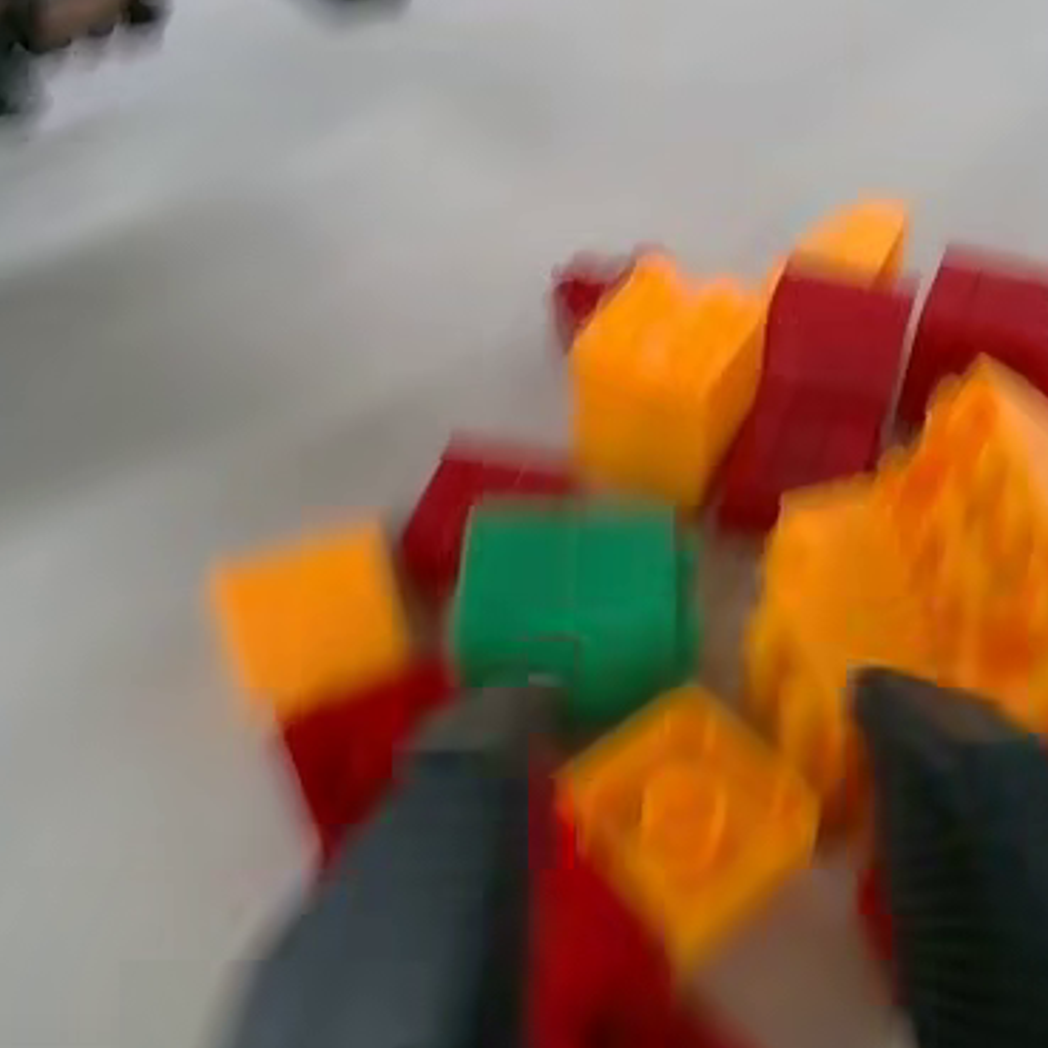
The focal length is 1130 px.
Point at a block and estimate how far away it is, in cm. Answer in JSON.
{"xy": [308, 612], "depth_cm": 17.9}
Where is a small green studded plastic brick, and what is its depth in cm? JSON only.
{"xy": [572, 592], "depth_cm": 17.2}
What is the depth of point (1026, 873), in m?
0.067
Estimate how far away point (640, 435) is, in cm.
20.2
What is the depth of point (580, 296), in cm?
23.9
